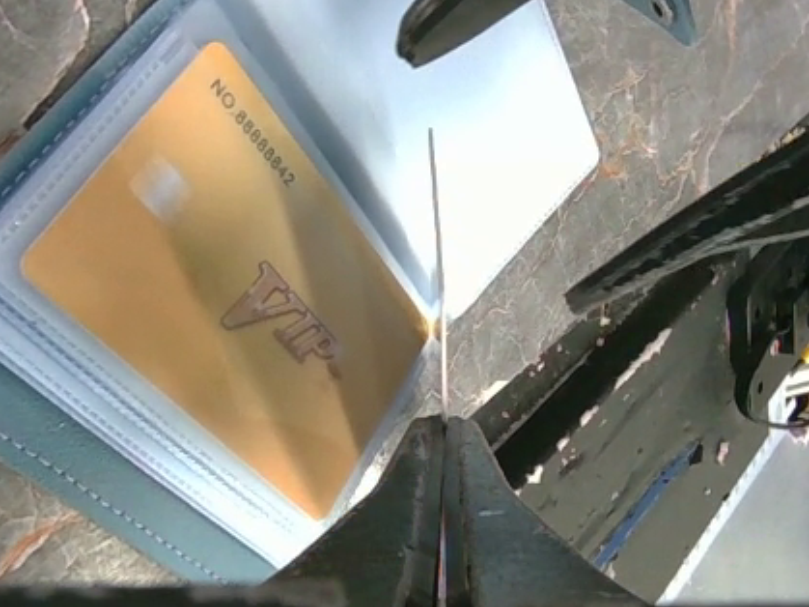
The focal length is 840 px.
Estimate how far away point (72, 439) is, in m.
0.141
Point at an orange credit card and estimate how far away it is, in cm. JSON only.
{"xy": [205, 260], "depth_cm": 14.9}
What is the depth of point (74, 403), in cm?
13.8
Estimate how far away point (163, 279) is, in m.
0.143
